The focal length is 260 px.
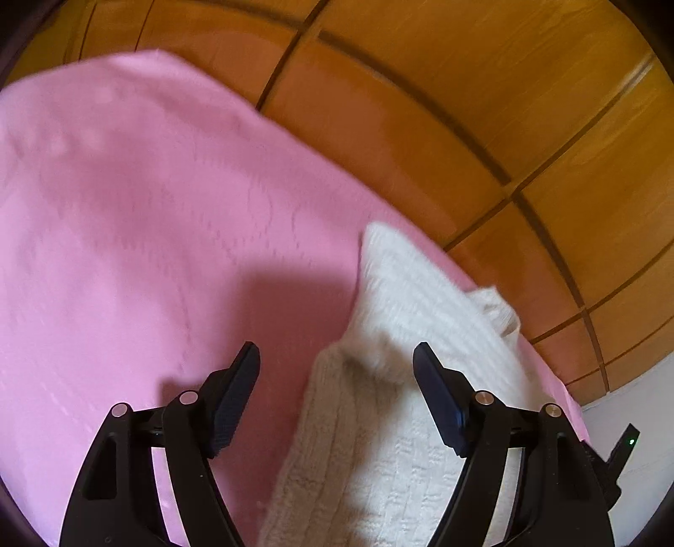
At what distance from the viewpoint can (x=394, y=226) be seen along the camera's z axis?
37.3 cm

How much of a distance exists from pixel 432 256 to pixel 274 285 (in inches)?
10.95

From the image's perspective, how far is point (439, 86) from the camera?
249 mm

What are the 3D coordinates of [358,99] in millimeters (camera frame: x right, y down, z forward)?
(31, -254, 298)

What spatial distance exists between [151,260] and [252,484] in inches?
6.53

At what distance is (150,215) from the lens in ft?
0.560

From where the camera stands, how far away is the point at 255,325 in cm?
17.7

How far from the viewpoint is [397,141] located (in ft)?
1.072

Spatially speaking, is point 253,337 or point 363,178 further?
point 363,178

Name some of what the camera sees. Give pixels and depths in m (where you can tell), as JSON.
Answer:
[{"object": "pink bedspread", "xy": [127, 211], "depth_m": 0.159}, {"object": "cream cable-knit sweater", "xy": [405, 295]}, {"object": "green light", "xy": [631, 441]}]

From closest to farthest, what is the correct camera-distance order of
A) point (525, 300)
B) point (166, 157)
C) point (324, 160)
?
point (166, 157) < point (324, 160) < point (525, 300)

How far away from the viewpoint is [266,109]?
33.7cm

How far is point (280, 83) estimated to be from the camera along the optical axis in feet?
0.989

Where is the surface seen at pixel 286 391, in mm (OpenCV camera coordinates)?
(-33, 73, 162)

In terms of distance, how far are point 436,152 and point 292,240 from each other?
0.809 feet

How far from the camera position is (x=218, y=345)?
0.155 meters

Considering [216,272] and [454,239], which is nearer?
[216,272]

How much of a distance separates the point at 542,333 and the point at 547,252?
25.2 cm
